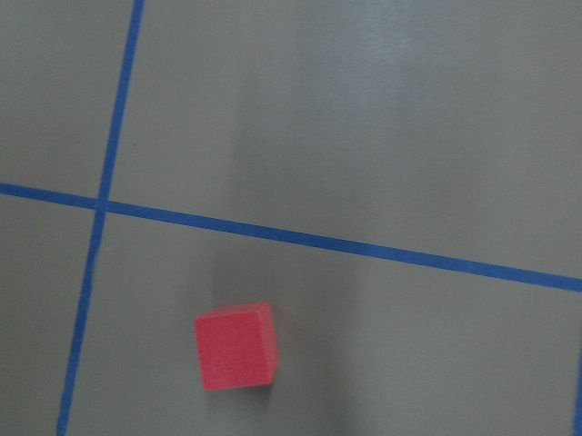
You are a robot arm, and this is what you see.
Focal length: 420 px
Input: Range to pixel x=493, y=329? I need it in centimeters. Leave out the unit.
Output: 33.6
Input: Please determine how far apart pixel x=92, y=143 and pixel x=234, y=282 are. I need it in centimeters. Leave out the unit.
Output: 18.1
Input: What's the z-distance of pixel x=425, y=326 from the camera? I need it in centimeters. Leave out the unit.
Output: 34.1
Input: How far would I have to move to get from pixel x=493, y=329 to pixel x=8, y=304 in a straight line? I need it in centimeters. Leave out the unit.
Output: 41.8
